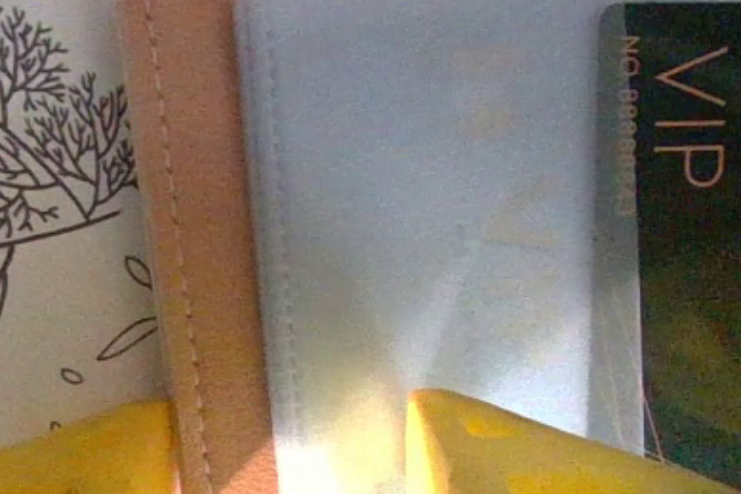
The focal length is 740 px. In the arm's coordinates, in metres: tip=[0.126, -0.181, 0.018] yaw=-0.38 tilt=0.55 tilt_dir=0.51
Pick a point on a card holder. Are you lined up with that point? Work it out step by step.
Card holder: pixel (202, 273)
Spot straight below the gripper: (289, 429)
Offset right in the image ≈ -0.010 m
Offset up in the image ≈ 0.020 m
Image right, in the arm's axes = (cos(yaw), sin(yaw)) = (cos(-0.38), sin(-0.38)) = (0.929, -0.371)
Image up, in the arm's axes = (-sin(yaw), cos(yaw)) = (0.371, 0.929)
Move = offset right · image right + offset up · image up = -0.010 · (0.929, -0.371) + 0.020 · (0.371, 0.929) = (-0.002, 0.022) m
Target = tip + move = (0.126, -0.181) + (-0.002, 0.022) = (0.124, -0.159) m
Distance to move = √((-0.002)² + 0.022²) = 0.022 m
Lined up (within 0.02 m)? 0.022 ≥ 0.02, so no
